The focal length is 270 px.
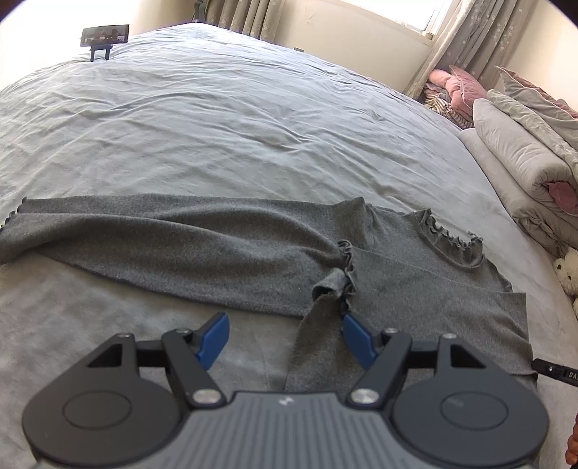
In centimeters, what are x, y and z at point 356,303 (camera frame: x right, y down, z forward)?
(6.0, 4.2, 22.1)

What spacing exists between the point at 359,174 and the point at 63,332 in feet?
1.31

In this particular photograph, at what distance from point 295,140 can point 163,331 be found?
324mm

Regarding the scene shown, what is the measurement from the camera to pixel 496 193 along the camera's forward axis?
0.63 m

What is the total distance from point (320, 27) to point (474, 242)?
2.26 m

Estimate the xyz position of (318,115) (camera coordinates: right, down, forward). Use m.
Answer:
(0.067, -0.279, 0.490)

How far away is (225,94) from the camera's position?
439 mm

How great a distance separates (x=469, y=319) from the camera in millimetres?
253

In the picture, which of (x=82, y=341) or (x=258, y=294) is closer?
(x=82, y=341)

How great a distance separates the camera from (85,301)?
0.507 ft

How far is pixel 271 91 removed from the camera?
1.695ft

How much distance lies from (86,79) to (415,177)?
0.74 meters

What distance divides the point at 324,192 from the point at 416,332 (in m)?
0.19

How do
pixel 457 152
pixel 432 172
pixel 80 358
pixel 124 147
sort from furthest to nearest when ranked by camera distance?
1. pixel 457 152
2. pixel 432 172
3. pixel 124 147
4. pixel 80 358

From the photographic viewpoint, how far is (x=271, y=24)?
1.59m

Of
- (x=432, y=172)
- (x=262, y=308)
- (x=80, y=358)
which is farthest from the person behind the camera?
(x=432, y=172)

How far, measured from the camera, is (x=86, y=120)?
0.29 meters

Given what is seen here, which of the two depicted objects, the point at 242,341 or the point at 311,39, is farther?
the point at 311,39

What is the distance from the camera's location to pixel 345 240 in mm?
268

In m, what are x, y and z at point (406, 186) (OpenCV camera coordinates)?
(0.200, -0.111, 0.404)

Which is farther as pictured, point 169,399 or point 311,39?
point 311,39

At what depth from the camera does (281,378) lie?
0.17 metres

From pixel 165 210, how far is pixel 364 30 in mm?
2338
